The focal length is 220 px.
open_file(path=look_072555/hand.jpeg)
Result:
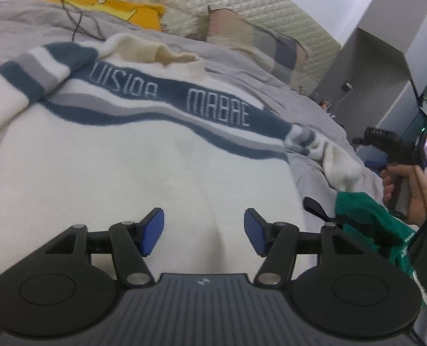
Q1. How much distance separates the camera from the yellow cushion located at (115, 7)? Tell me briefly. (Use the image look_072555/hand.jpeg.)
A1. The camera is 61.6 centimetres from the yellow cushion located at (115, 7).

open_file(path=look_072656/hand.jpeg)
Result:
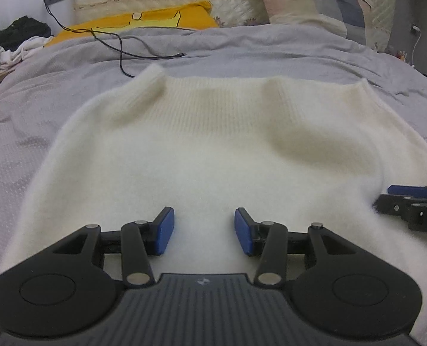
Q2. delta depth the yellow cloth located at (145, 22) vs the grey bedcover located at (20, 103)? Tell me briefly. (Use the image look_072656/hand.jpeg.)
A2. Just about 26.1 centimetres.

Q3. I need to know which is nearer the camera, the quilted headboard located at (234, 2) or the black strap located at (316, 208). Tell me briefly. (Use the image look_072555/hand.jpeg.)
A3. That's the black strap.

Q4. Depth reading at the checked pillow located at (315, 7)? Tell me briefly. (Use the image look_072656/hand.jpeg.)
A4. Close to 66.8 centimetres.

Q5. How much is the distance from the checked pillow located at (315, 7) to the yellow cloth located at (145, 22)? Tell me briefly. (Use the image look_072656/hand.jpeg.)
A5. That's roughly 69.5 centimetres.

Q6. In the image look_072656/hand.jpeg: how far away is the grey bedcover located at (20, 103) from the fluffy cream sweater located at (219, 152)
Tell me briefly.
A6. Just about 42.2 centimetres.

